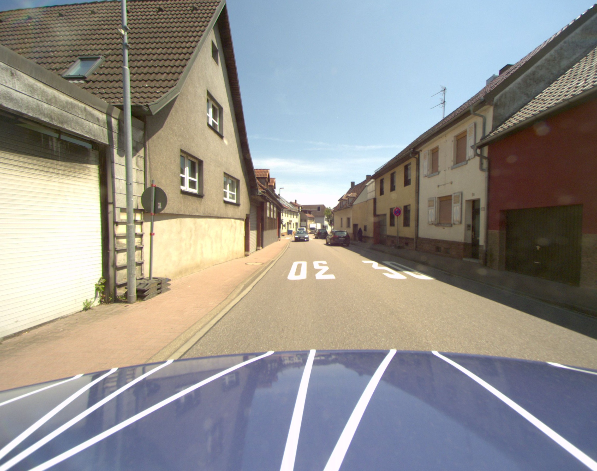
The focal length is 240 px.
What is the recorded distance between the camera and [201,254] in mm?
8237

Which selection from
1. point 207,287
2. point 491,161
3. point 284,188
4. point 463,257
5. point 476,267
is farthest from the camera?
point 284,188

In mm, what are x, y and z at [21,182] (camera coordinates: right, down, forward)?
(-4000, -772, 3703)

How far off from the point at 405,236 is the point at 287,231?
45596 mm

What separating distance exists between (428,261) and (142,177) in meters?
11.5

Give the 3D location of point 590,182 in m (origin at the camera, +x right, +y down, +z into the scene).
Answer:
(7.08, -1.27, 5.27)

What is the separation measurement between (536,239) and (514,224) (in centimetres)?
93

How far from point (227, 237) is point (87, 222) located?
5907 millimetres

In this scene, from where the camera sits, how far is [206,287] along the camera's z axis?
6639 millimetres

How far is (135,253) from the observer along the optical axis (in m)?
5.42

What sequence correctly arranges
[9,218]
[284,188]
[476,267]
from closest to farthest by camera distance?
[9,218] < [476,267] < [284,188]

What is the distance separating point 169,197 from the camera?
21.2 ft

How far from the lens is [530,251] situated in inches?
279

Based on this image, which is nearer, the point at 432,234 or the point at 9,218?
the point at 9,218

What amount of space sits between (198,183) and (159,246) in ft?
8.85

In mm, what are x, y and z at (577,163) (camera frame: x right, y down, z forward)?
(7076, -1820, 5547)

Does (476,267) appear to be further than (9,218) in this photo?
Yes

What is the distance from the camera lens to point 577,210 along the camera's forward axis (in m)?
5.56

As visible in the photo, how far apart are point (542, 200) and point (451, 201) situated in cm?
470

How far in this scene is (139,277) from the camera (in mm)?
5597

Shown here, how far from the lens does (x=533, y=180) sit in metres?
6.69

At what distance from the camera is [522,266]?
291 inches
